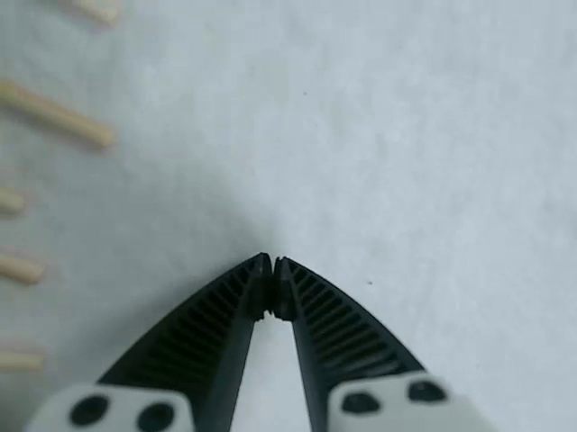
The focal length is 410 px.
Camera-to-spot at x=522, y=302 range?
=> 6.8 in
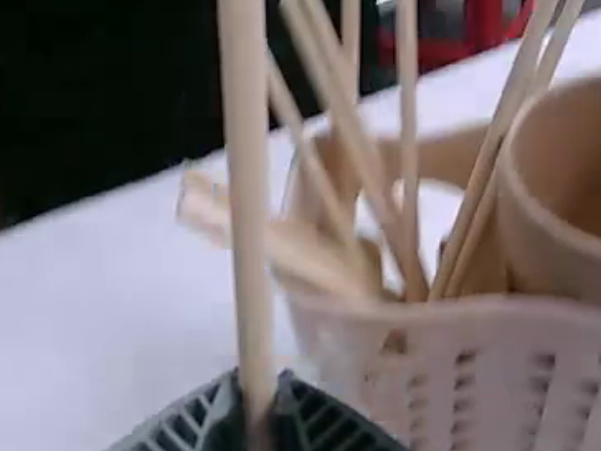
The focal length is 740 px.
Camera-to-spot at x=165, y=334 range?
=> 16.2 in
